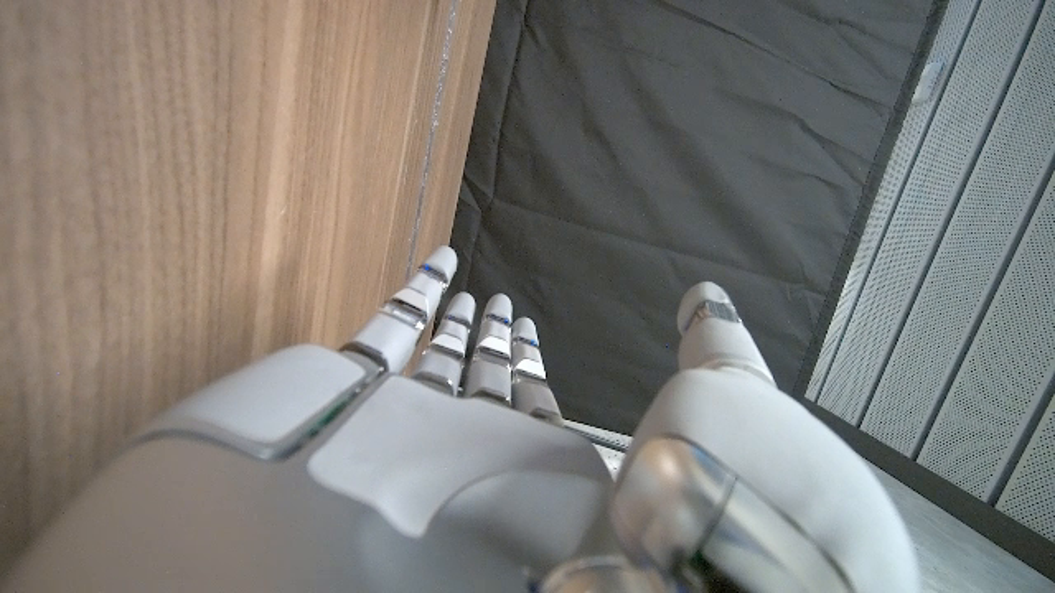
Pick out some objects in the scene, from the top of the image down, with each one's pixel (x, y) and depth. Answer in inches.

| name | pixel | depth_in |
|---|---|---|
| white perforated panel | [948, 37] | 53.7 |
| dark gray fabric sheet | [625, 155] | 27.5 |
| white perforated panel | [915, 188] | 55.3 |
| wooden panel | [195, 191] | 5.1 |

